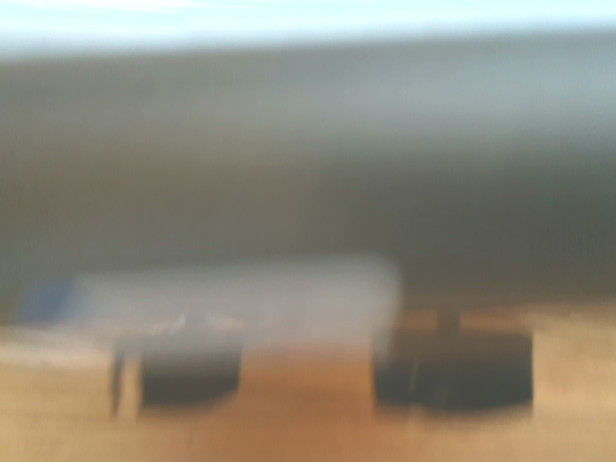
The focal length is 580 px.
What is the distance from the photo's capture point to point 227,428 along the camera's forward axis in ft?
0.691

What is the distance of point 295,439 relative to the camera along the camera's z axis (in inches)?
8.24

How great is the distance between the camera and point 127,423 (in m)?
0.214

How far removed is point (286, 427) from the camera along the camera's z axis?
8.23 inches

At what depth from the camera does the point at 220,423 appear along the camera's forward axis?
0.691ft

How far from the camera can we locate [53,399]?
216mm

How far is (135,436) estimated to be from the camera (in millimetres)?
214

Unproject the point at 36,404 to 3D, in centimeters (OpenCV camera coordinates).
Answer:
(-10.0, 6.6, 21.7)

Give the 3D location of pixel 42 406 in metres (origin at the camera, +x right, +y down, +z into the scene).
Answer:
(-0.098, 0.067, 0.216)

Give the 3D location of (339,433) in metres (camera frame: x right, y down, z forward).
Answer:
(0.011, 0.074, 0.208)

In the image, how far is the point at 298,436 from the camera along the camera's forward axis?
0.209 meters

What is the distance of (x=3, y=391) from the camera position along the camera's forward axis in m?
0.219
